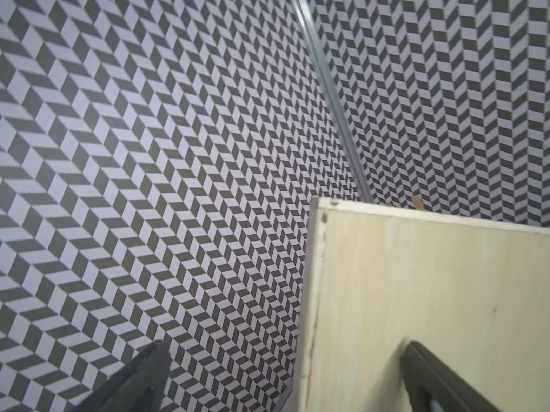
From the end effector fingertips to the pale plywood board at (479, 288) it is 92 mm.
